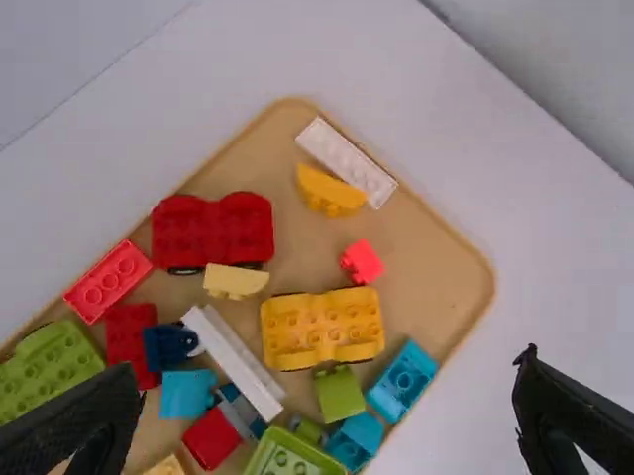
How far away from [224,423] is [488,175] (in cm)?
32.3

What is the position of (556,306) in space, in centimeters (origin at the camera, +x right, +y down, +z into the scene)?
(21.6, 6.1, 35.9)

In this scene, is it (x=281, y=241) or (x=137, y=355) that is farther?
(x=281, y=241)

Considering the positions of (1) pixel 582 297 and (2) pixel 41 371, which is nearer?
(2) pixel 41 371

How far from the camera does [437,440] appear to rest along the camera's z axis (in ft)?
1.059

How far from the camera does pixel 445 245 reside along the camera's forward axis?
0.356 m

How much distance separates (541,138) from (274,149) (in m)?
0.273

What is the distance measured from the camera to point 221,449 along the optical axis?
0.278 m

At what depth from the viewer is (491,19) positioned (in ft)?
1.303

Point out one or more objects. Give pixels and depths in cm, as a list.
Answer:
- white long block (347, 161): 34.8 cm
- small red block (364, 261): 31.3 cm

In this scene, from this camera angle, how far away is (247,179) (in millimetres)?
347

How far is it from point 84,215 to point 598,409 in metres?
0.368

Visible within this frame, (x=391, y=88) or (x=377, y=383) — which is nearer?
(x=377, y=383)

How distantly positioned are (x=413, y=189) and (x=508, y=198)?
97 mm

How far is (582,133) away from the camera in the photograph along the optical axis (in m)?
0.417

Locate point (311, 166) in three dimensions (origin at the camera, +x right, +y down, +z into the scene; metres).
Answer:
(-0.013, -0.068, 0.355)

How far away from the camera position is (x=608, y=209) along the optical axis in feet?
1.272

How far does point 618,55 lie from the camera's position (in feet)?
1.125
